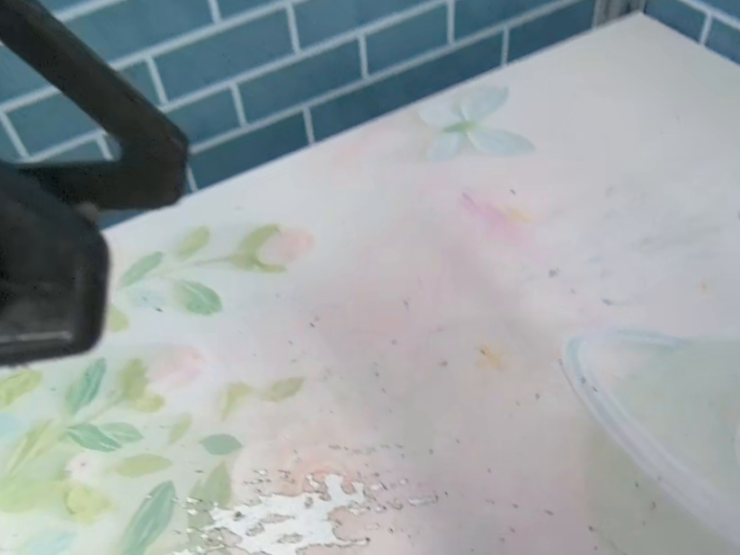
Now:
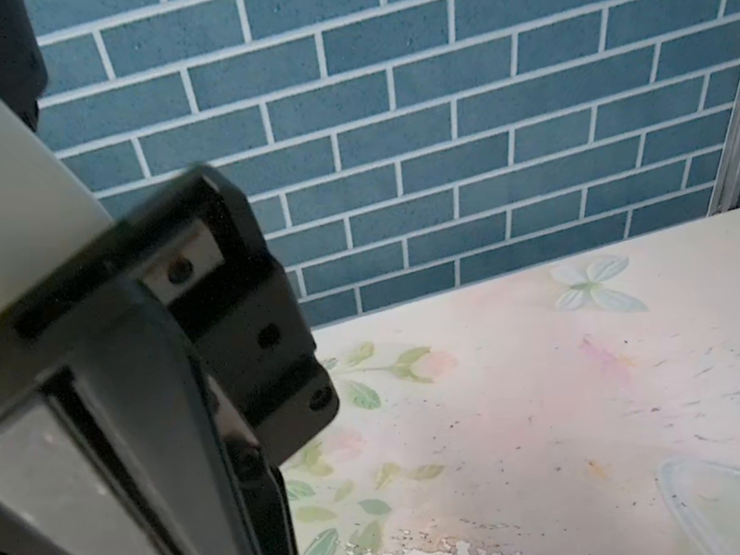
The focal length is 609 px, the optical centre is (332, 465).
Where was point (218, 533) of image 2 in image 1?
moved
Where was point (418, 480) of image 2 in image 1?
[274, 401]
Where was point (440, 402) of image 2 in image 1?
[295, 295]
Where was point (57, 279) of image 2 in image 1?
moved
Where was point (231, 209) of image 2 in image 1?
moved
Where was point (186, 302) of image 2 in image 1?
moved
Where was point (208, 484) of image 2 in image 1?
moved
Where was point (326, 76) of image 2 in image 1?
out of view
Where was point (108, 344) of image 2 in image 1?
moved
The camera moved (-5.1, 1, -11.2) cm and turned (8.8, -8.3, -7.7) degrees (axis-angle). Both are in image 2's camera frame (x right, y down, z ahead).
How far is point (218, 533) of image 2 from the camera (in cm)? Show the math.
In image 1: it moved, so can't triangulate
Depth ≈ 9.5 cm
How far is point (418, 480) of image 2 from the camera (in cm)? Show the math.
In image 1: (274, 401)
Lens distortion: small
Corrected for the turn = (274, 401) rotated by (-8.8, 8.3, 7.7) degrees = (365, 494)
Shift in x = 365 − 418 = -53 px
Pixels from centre = 365 − 332 = 33 px
Depth = (focal length × move right − pixels from centre × move ahead) ÷ shift = (609 × (-5.1) − 33 × (-11.2)) ÷ (-53) = (-3105.9 − (-369.6)) ÷ (-53) = -2736.3 ÷ (-53) = 51.6 cm
